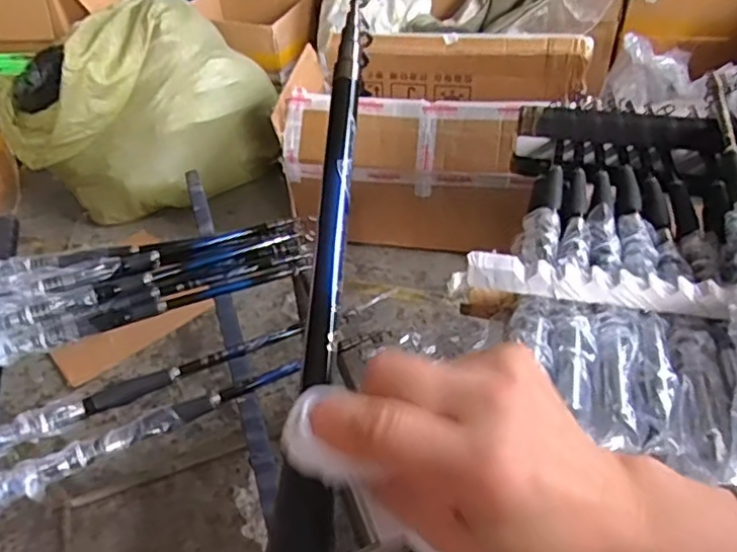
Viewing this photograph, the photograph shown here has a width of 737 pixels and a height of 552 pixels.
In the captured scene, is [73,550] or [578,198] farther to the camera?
[73,550]

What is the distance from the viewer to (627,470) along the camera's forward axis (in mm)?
253

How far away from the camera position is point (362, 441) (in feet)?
0.697

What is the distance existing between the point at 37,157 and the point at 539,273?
1.522 m

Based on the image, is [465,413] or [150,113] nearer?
[465,413]

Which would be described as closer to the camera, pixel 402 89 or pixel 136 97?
pixel 136 97

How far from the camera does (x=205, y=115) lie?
168.3 centimetres

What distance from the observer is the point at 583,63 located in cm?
162.2

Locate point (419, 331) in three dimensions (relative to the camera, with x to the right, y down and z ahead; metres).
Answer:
(0.120, 0.131, 1.448)

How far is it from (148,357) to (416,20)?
117.0cm

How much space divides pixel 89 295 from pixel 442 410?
0.695 meters

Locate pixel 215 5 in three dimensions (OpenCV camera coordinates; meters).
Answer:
(-0.547, -0.964, 2.177)

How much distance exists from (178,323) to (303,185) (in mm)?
458

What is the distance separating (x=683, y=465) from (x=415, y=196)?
1.047 m

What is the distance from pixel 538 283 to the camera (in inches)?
26.05

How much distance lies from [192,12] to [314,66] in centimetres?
39.3

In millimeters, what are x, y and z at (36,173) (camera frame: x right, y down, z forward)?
(-1004, -310, 1843)

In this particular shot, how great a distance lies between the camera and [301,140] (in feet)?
4.860

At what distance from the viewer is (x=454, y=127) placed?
4.589ft

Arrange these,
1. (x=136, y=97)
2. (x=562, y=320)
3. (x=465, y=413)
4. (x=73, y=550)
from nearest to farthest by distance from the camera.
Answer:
(x=465, y=413), (x=562, y=320), (x=73, y=550), (x=136, y=97)

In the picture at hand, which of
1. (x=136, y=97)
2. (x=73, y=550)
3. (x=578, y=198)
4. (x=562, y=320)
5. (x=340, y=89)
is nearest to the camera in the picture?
(x=340, y=89)

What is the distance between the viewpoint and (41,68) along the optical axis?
5.293ft

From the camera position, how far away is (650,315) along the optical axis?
2.083 ft
